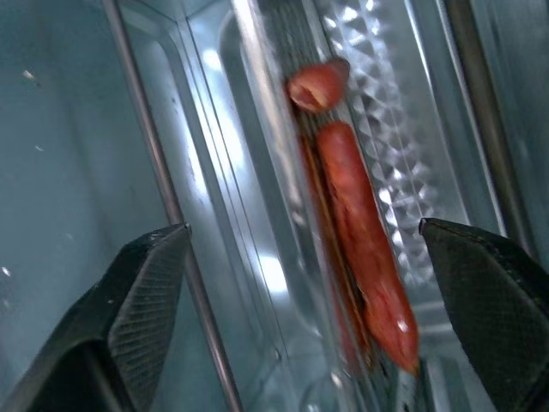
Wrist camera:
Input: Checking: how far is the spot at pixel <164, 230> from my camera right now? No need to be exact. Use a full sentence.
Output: Looking through the camera, the spot at pixel <164, 230> is about 4 in away.
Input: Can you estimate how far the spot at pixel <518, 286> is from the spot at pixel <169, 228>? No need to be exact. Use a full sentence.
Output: The actual distance between the spot at pixel <169, 228> and the spot at pixel <518, 286> is close to 3 in.
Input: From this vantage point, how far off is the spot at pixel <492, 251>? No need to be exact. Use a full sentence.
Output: The photo places the spot at pixel <492, 251> at a depth of 3 in.
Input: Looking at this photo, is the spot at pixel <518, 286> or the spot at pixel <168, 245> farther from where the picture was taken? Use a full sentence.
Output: Of the spot at pixel <518, 286> and the spot at pixel <168, 245>, the more remote from the camera is the spot at pixel <168, 245>.
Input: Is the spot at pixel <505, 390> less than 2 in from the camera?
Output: No.
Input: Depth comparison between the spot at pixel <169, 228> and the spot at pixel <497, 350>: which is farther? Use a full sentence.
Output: Of the spot at pixel <169, 228> and the spot at pixel <497, 350>, the camera is farther from the spot at pixel <169, 228>.
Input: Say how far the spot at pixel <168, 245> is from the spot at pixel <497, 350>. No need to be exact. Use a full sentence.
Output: The distance of the spot at pixel <168, 245> from the spot at pixel <497, 350> is about 3 in.
